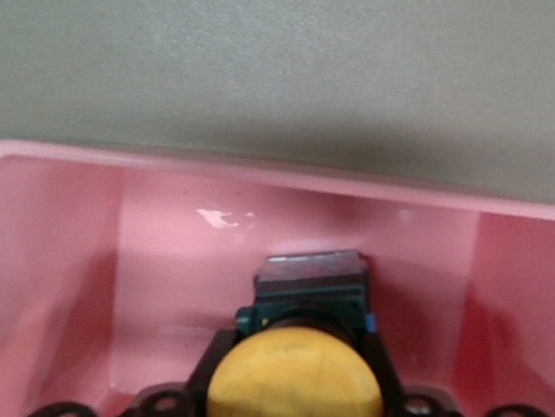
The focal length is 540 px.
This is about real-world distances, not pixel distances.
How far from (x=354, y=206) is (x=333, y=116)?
0.03 metres

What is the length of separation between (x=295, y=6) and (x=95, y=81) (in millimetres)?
73

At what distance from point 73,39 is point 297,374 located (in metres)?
0.13

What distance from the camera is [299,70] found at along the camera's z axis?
183 mm

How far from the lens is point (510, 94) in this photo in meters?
0.18

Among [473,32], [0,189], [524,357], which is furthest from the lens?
[473,32]

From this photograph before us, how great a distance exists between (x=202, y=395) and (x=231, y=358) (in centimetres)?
1.3

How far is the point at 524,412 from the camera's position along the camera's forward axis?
0.11 metres

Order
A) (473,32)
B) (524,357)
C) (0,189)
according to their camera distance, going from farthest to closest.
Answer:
(473,32)
(524,357)
(0,189)

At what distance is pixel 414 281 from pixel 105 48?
0.14m

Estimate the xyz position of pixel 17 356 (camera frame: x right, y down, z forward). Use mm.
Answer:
(-66, 37, 148)

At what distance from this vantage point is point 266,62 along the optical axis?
0.18 meters

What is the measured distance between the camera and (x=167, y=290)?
20.2 cm

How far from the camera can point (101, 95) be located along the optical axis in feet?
0.62

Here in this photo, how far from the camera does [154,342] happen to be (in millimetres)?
207

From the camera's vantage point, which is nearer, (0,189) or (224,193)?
(0,189)

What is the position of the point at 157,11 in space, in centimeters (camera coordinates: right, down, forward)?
(-4.0, -6.6, 18.2)

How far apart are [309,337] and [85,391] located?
100 mm

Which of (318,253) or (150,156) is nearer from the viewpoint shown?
(150,156)

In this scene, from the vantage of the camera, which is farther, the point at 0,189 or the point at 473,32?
the point at 473,32

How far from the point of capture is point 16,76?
0.19m

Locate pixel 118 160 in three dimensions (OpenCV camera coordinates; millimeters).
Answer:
(-36, -11, 128)

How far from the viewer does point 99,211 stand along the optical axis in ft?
0.59
